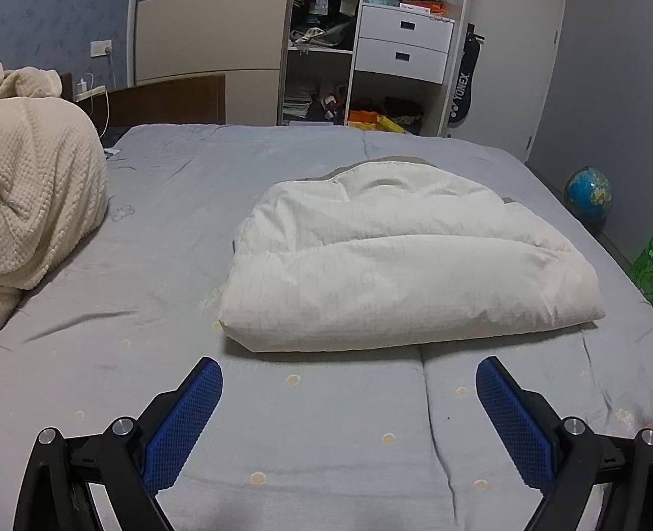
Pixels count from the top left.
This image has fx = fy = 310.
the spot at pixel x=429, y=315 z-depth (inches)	11.6
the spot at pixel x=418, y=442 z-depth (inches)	9.2
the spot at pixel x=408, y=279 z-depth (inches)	11.6
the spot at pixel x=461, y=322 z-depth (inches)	11.8
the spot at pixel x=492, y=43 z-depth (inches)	63.5
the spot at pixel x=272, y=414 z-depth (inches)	10.0
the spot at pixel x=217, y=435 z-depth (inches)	9.0
